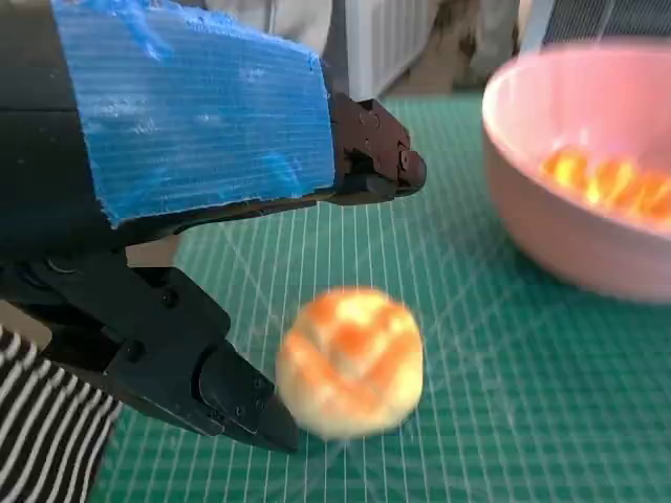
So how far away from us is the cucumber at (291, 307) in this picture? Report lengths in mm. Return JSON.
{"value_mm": null}
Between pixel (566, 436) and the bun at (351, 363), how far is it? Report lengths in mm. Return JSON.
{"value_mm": 116}
